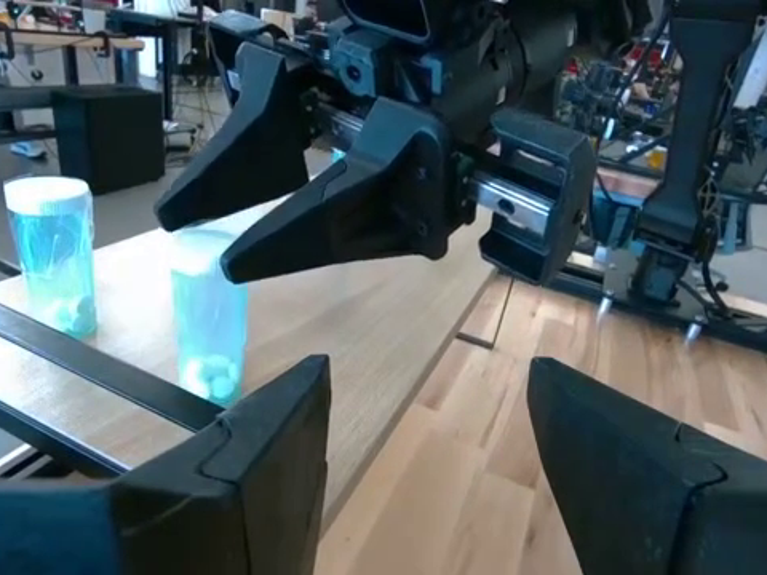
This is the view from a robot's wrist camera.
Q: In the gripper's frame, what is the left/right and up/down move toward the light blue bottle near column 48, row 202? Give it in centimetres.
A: left by 14 and up by 2
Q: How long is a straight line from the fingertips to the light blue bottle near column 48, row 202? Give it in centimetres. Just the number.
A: 16
